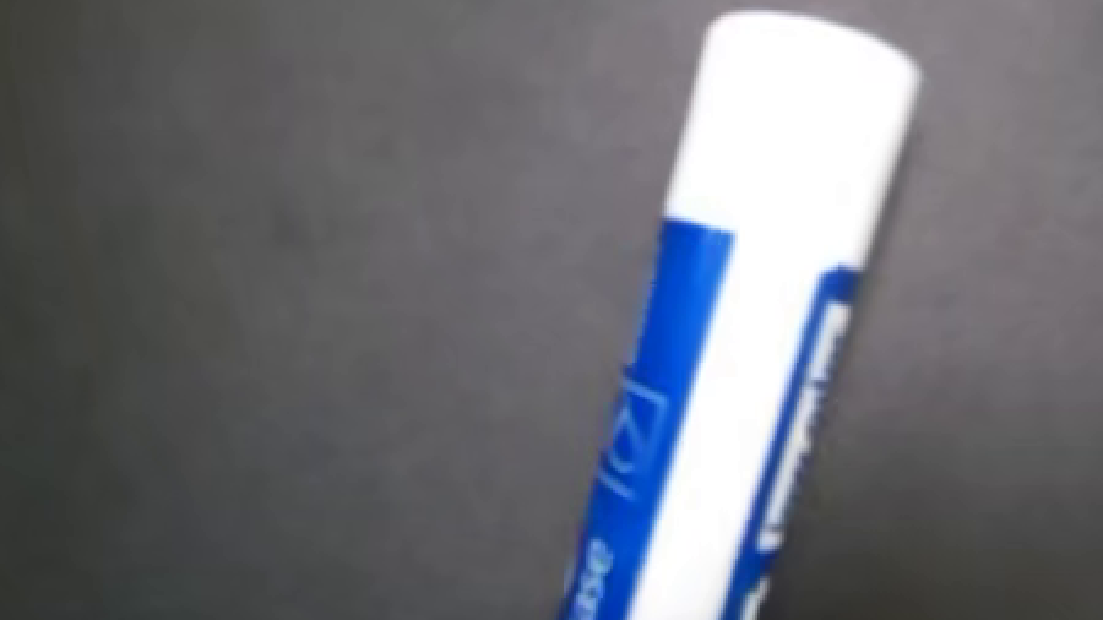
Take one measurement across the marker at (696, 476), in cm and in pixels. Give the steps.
True size ≈ 1.6 cm
Edge pixels: (604, 452), (787, 500)
Size in the image = √((787 - 604)² + (500 - 452)²) = 189 px
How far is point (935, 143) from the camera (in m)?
0.077
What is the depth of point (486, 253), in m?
0.085
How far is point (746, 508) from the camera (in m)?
0.068
